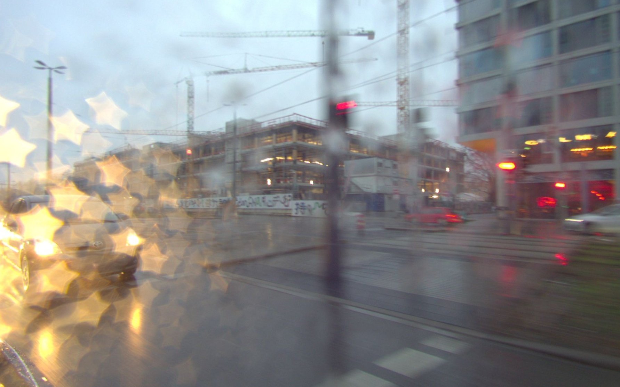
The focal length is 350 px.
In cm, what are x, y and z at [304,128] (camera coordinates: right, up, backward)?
(-105, 1189, -6497)

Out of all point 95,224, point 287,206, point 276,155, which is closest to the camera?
point 95,224

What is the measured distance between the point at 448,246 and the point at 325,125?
59.6 m

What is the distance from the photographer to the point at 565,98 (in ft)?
44.0

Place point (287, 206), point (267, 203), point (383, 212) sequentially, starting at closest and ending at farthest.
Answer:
point (287, 206) < point (267, 203) < point (383, 212)

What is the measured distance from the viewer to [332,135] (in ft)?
230

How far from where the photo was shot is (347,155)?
74.6 meters

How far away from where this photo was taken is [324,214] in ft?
140

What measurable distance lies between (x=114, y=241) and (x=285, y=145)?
57.9 meters

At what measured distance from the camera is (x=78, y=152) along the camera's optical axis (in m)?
28.9

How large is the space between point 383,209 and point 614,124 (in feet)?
99.3

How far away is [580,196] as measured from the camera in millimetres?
31428

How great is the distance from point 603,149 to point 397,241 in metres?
29.6

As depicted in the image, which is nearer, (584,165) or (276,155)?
(584,165)

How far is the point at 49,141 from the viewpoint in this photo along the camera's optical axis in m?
27.6

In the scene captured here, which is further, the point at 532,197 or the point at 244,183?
the point at 244,183

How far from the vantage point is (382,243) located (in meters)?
11.2

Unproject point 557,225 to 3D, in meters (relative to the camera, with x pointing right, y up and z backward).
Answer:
(9.67, -1.22, -13.84)

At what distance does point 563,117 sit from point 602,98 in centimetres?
290

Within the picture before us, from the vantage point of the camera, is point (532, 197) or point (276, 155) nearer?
point (532, 197)

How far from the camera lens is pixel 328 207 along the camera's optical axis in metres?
42.2

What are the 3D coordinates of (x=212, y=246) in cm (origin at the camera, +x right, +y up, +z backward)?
(-288, -151, -1012)

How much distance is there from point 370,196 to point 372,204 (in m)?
1.25
